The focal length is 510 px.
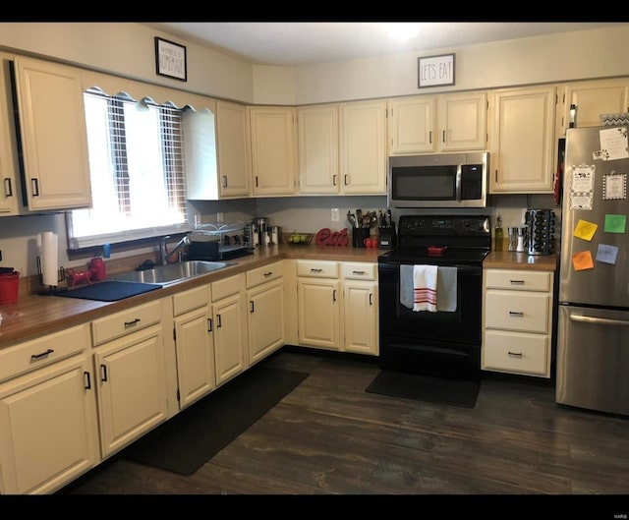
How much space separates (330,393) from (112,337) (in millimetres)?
1554

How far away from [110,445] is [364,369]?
197 cm

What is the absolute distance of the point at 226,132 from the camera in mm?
3939

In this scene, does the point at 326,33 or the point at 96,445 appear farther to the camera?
the point at 326,33

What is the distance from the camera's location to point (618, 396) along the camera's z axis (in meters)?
2.98

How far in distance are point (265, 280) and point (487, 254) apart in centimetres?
165

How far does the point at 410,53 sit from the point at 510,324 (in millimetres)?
2096

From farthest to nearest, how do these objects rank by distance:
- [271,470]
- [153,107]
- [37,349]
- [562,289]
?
[153,107] → [562,289] → [271,470] → [37,349]

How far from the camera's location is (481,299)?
137 inches

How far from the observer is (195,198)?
3.97m

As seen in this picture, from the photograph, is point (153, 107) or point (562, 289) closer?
point (562, 289)

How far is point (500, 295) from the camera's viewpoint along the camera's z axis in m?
3.42

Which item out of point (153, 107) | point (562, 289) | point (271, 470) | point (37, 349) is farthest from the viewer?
point (153, 107)

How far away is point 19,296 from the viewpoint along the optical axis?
8.68 feet

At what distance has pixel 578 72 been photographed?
11.1 feet

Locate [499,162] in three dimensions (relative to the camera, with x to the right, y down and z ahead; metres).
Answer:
(1.33, -0.70, 3.67)

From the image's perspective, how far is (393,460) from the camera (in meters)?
2.60

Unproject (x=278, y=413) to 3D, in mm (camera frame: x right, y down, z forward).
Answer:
(-223, 951, 3162)

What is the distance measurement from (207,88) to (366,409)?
245 centimetres

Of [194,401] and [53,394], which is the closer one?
[53,394]

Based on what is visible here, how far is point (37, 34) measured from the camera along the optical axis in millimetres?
2371

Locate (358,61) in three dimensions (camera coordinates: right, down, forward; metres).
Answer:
(0.34, -1.54, 3.95)

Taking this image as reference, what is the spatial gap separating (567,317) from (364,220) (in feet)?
5.91
